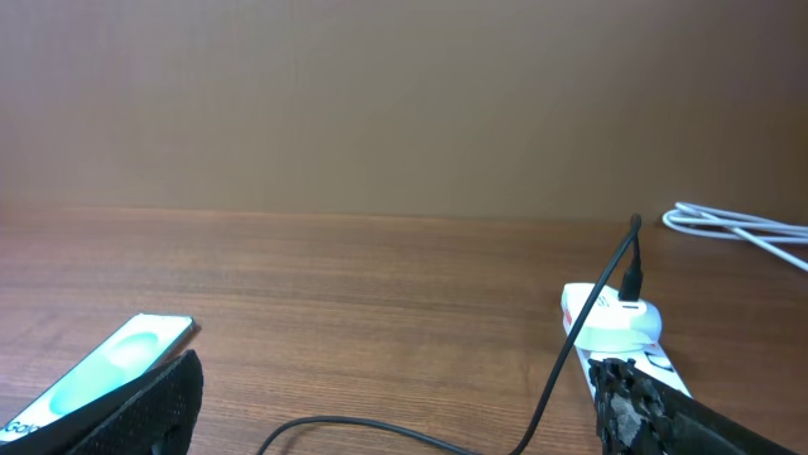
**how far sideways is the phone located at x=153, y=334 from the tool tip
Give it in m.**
left: 0.237 m

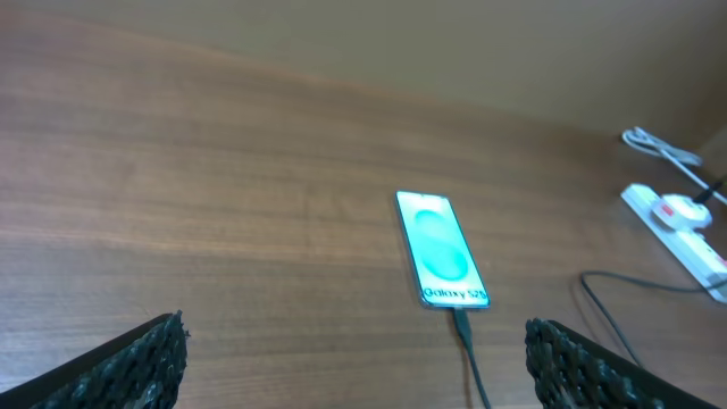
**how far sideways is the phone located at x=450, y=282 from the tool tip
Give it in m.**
right: 0.082 m

